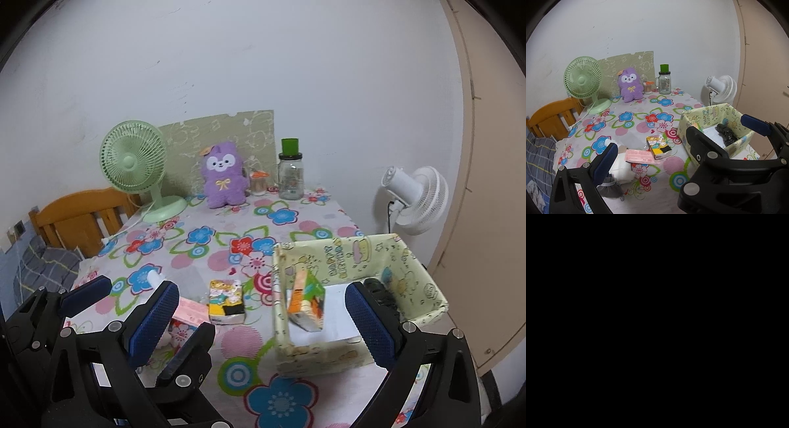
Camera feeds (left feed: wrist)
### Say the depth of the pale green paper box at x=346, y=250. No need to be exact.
27 centimeters

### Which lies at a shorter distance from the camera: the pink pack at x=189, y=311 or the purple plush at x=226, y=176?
The pink pack

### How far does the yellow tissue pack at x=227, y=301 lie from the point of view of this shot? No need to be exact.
28 centimeters

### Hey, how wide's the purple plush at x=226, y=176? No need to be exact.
13 centimeters

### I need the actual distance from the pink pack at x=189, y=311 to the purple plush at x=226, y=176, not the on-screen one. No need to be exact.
43 centimeters

